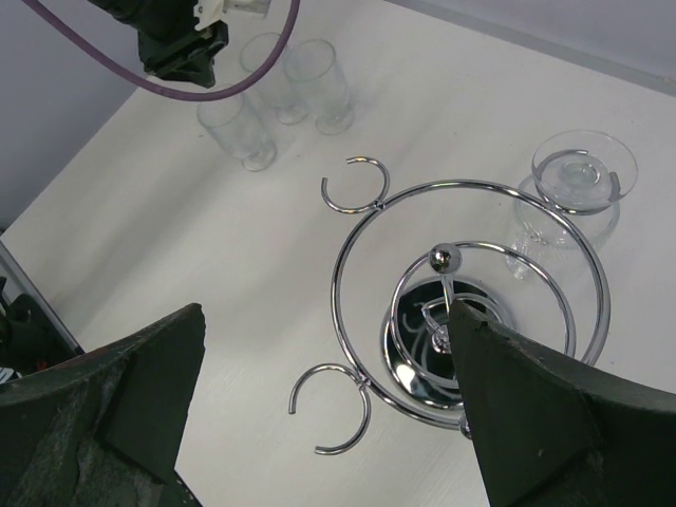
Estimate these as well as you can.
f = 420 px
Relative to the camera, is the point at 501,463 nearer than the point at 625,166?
yes

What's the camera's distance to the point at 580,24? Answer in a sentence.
It's about 52.2 centimetres away.

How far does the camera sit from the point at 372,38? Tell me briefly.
Roughly 63.6 centimetres from the viewpoint.

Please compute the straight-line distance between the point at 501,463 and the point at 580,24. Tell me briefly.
Looks like 60.8 centimetres.

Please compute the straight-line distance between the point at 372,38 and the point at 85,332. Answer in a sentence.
I'd say 61.1 centimetres.

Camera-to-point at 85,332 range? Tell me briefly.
58.6 centimetres.

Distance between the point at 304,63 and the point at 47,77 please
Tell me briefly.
approx 48.5 centimetres

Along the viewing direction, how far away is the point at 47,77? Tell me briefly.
About 68.6 centimetres from the camera.

